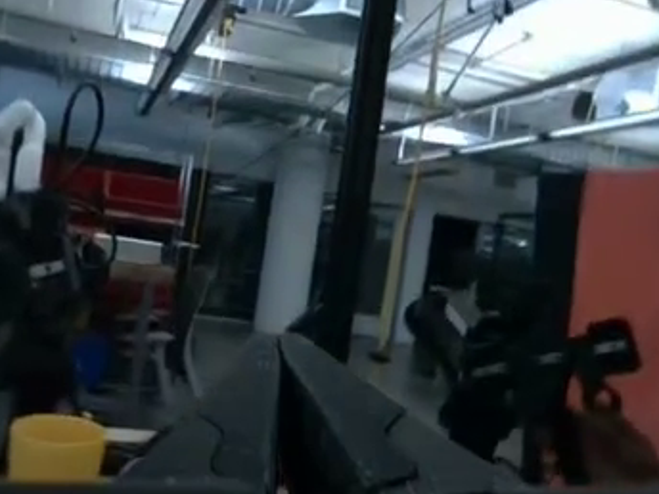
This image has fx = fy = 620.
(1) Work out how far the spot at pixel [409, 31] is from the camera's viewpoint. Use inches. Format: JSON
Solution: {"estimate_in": 146.8}
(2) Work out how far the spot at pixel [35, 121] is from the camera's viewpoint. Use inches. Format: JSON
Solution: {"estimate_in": 87.2}
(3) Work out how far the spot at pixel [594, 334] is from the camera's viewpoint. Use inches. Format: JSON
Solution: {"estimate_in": 28.2}
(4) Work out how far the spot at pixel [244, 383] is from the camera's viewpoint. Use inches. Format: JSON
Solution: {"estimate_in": 3.2}
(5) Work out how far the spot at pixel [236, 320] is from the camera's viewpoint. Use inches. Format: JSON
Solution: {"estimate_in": 181.9}
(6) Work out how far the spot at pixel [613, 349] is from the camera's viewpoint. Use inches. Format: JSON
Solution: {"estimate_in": 27.6}
